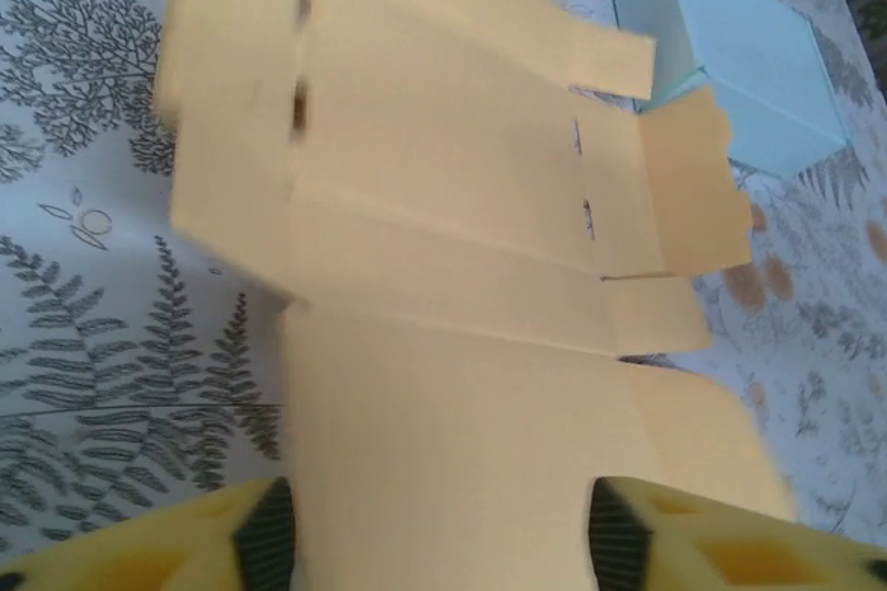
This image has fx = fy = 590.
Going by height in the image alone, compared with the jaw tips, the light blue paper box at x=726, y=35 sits higher.
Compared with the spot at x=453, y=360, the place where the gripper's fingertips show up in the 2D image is lower.
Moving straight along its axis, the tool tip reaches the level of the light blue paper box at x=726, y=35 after 27.9 cm.
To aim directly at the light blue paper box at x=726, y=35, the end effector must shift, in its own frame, up.
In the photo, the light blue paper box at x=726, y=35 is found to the right of the gripper.
